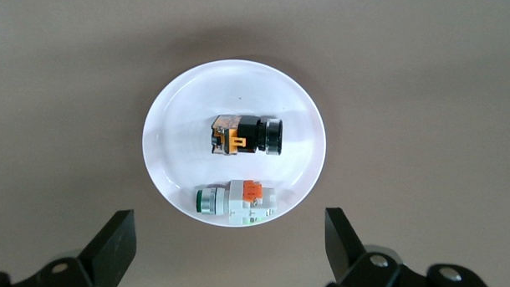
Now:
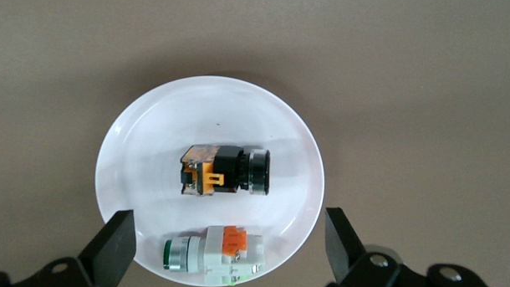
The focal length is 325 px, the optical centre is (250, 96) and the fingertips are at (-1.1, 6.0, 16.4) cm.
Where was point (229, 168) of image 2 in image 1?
[250, 133]
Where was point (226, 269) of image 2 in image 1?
[246, 212]
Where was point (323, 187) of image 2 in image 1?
[325, 151]
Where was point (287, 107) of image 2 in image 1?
[296, 85]
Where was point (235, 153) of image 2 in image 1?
[254, 122]
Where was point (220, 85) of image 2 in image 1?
[241, 67]
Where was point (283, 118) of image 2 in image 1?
[293, 94]
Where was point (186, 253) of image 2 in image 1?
[214, 199]
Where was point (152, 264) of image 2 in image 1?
[187, 209]
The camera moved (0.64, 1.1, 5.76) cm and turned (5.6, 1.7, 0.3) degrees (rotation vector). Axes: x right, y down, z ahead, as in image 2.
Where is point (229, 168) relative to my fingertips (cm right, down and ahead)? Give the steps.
In image 1: (250, 133)
Lens distortion: small, but the shift is too small to rely on once the turn is undone
Estimated depth ≈ 23.8 cm
Right of the camera = (x - centre x) * depth / focal length = (229 - 250) * 23.8 / 325 = -1.5 cm
Down from the camera = (y - centre y) * depth / focal length = (168 - 96) * 23.8 / 325 = 5.3 cm
Offset = (right, down, depth) - fingertips = (-1.5, 5.3, 23.8) - (-1.1, 6.0, 16.4) = (-0.4, -0.7, 7.4) cm
Between the fingers? no
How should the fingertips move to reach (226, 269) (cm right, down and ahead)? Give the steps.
In image 1: (246, 212)
Lens distortion: small
With the camera's turn undone = (246, 212) rotated by (-5.6, -1.7, -0.3) degrees = (237, 249)
Disparity in y = 249 - 269 = -20 px
Pixels from centre = 249 - 96 = 153 px
Depth = (focal length * move down - pixels from centre * move ahead) / disparity = (325 * 1.1 - 153 * 5.76) / (-20) = (357.5 - 881.28) / (-20) = -523.78 / (-20) = 26.2 cm
Right of the camera = (x - centre x) * depth / focal length = (226 - 250) * 26.2 / 325 = -1.9 cm
Down from the camera = (y - centre y) * depth / focal length = (269 - 96) * 26.2 / 325 = 13.9 cm
Offset = (right, down, depth) - fingertips = (-1.9, 13.9, 26.2) - (-1.1, 6.0, 16.4) = (-0.8, 7.9, 9.8) cm
Between the fingers? no
